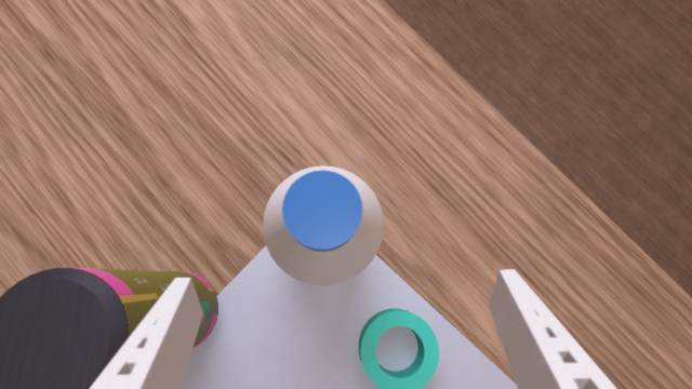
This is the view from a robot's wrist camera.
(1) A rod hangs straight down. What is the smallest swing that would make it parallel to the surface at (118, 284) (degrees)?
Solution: 0°
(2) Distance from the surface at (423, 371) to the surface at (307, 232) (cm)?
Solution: 16.1 cm
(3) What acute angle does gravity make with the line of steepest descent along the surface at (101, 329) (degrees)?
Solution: 90°
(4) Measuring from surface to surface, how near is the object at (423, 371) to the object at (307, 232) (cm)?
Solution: 3.3 cm
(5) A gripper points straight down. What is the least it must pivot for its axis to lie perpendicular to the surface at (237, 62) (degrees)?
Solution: 0°
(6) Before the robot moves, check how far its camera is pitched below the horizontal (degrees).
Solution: 78°
